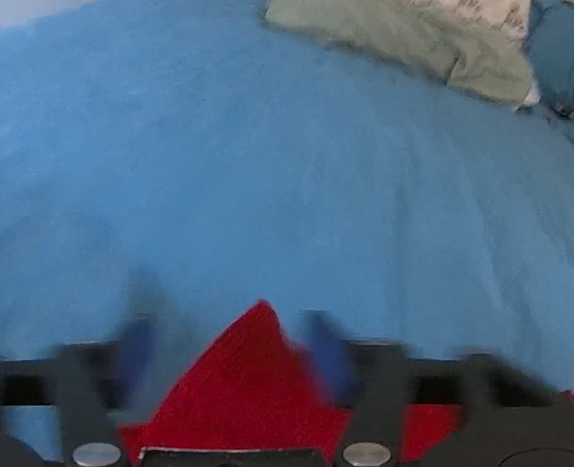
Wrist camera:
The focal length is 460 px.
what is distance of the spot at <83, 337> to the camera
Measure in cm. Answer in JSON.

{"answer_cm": 22.4}

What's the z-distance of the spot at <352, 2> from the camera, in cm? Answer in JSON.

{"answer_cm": 92.3}

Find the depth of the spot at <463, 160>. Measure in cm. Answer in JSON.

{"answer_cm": 58.4}

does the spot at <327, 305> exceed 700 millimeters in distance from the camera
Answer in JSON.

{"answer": false}

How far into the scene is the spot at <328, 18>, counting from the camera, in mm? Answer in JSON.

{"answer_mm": 911}

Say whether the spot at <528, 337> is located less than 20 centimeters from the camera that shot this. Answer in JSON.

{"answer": false}

